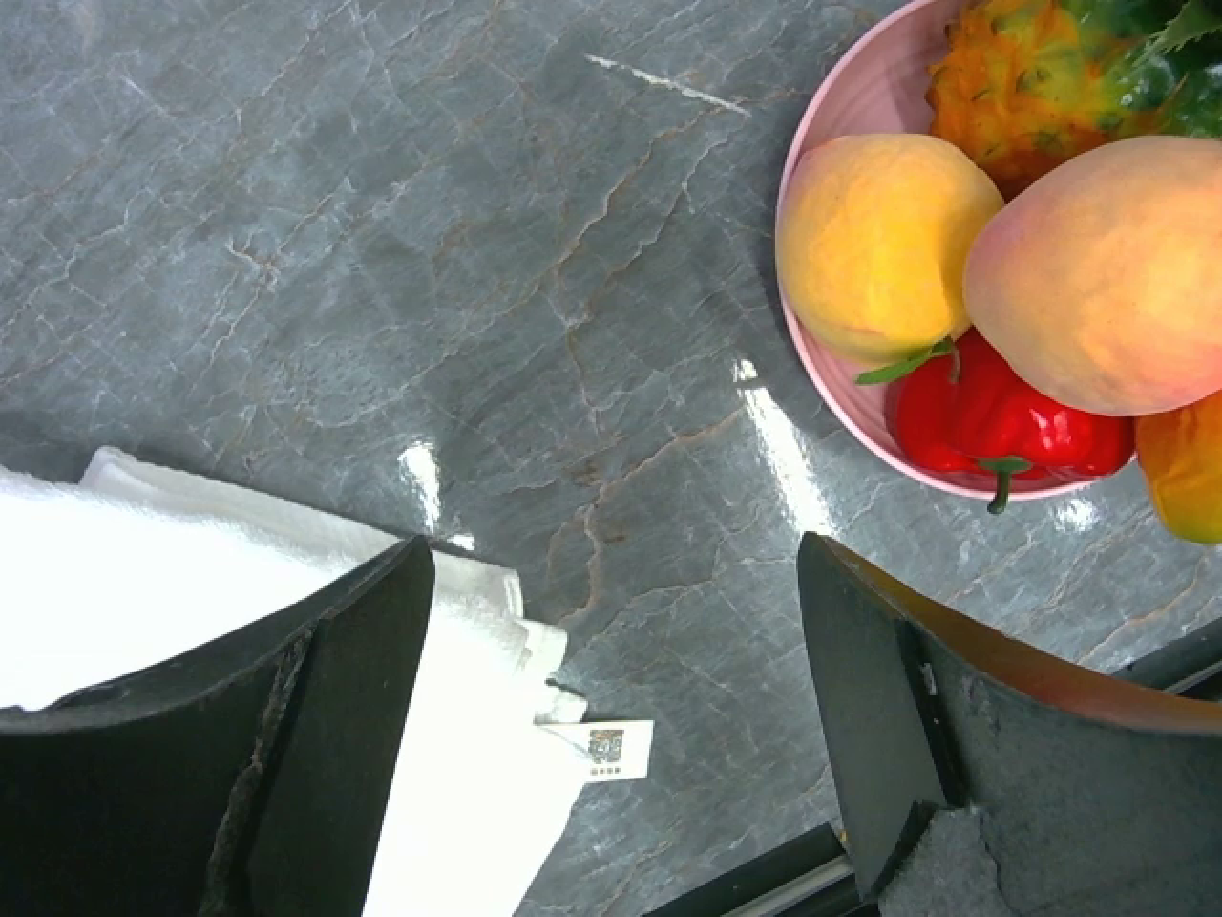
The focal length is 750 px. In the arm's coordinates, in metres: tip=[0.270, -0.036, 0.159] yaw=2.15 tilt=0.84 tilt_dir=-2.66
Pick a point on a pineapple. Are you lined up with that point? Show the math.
Pineapple: at (1045, 81)
Going straight down, the gripper lands at: (577, 490)
Error right in the image ~ 0.136 m
Error up in the image ~ 0.129 m
Image right, in the arm's axes = (cos(yaw), sin(yaw)) = (cos(2.15), sin(2.15)) = (-0.547, 0.837)
Image up, in the arm's axes = (-sin(yaw), cos(yaw)) = (-0.837, -0.547)
Move = error right * image right + error up * image up = 0.136 * (-0.547, 0.837) + 0.129 * (-0.837, -0.547) = (-0.182, 0.043) m
Goal = tip + move = (0.270, -0.036) + (-0.182, 0.043) = (0.088, 0.007) m
Length of the move = sqrt((-0.182)**2 + 0.043**2) = 0.187 m
Lined up (within 0.02 m)? 0.187 >= 0.02, so no
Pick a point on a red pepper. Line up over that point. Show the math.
Red pepper: at (969, 419)
Going straight down, the gripper lands at: (577, 490)
Error right in the image ~ 0.133 m
Error up in the image ~ 0.028 m
Image right, in the arm's axes = (cos(yaw), sin(yaw)) = (cos(2.15), sin(2.15)) = (-0.547, 0.837)
Image up, in the arm's axes = (-sin(yaw), cos(yaw)) = (-0.837, -0.547)
Move = error right * image right + error up * image up = 0.133 * (-0.547, 0.837) + 0.028 * (-0.837, -0.547) = (-0.096, 0.096) m
Goal = tip + move = (0.270, -0.036) + (-0.096, 0.096) = (0.174, 0.060) m
Length of the move = sqrt((-0.096)**2 + 0.096**2) = 0.136 m
Lined up already (within 0.02 m)? 0.136 >= 0.02, so no
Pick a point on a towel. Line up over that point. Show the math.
Towel: at (180, 554)
Going straight down, the gripper lands at: (577, 490)
Error right in the image ~ -0.131 m
Error up in the image ~ -0.015 m
Image right, in the arm's axes = (cos(yaw), sin(yaw)) = (cos(2.15), sin(2.15)) = (-0.547, 0.837)
Image up, in the arm's axes = (-sin(yaw), cos(yaw)) = (-0.837, -0.547)
Move = error right * image right + error up * image up = -0.131 * (-0.547, 0.837) + (-0.015) * (-0.837, -0.547) = (0.084, -0.101) m
Goal = tip + move = (0.270, -0.036) + (0.084, -0.101) = (0.354, -0.137) m
Length of the move = sqrt(0.084**2 + (-0.101)**2) = 0.131 m
Lined up already (within 0.02 m)? 0.131 >= 0.02, so no
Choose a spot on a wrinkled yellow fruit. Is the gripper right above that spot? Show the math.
Wrinkled yellow fruit: at (884, 211)
Going straight down, the gripper lands at: (577, 490)
Error right in the image ~ 0.090 m
Error up in the image ~ 0.092 m
Image right, in the arm's axes = (cos(yaw), sin(yaw)) = (cos(2.15), sin(2.15)) = (-0.547, 0.837)
Image up, in the arm's axes = (-sin(yaw), cos(yaw)) = (-0.837, -0.547)
Move = error right * image right + error up * image up = 0.090 * (-0.547, 0.837) + 0.092 * (-0.837, -0.547) = (-0.126, 0.025) m
Goal = tip + move = (0.270, -0.036) + (-0.126, 0.025) = (0.144, -0.011) m
Length of the move = sqrt((-0.126)**2 + 0.025**2) = 0.128 m
Lined up (within 0.02 m)? 0.128 >= 0.02, so no
